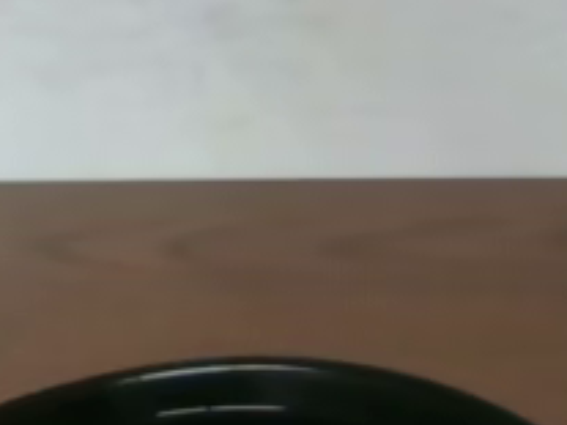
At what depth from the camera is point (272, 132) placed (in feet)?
2.07

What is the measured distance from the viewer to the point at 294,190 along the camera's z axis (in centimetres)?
62.2

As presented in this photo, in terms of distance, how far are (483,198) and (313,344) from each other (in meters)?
0.19

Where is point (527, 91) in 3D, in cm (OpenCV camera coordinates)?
(16.0, -7.8, 57.5)

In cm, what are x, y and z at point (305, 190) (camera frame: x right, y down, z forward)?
(1.7, -1.4, 62.0)

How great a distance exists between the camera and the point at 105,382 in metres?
0.40

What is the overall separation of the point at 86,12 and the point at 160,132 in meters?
0.09

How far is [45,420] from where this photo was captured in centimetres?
38.9

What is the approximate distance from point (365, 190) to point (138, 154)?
0.561 ft

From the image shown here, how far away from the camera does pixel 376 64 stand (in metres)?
0.59

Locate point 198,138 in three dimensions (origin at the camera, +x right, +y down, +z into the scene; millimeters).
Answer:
(-58, -51, 646)

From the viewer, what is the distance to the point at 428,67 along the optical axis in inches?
23.02

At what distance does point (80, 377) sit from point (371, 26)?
0.29 metres

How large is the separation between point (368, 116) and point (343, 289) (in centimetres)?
15.9

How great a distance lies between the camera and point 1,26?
646mm

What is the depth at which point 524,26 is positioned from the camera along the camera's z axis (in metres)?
0.56

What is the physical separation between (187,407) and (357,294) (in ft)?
0.43

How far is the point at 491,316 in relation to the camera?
44.9cm
